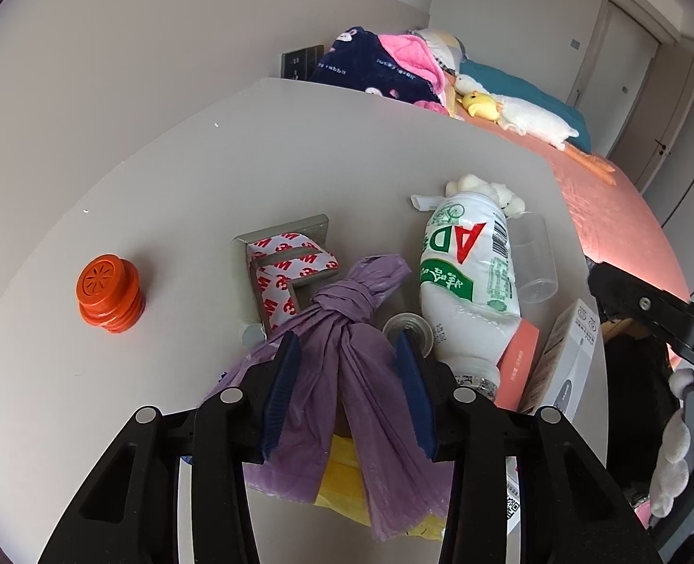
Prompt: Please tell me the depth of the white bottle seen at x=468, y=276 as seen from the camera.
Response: 15.1 centimetres

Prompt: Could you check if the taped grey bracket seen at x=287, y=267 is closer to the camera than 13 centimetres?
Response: No

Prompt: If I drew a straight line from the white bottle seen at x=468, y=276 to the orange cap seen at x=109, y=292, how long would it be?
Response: 19.1 centimetres

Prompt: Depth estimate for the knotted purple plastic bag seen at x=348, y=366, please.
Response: 11.3 centimetres

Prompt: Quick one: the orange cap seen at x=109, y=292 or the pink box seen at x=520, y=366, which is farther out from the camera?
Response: The pink box

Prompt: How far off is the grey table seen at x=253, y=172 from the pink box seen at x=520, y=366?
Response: 24.2 centimetres

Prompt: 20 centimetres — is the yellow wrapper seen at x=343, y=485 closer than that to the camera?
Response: Yes

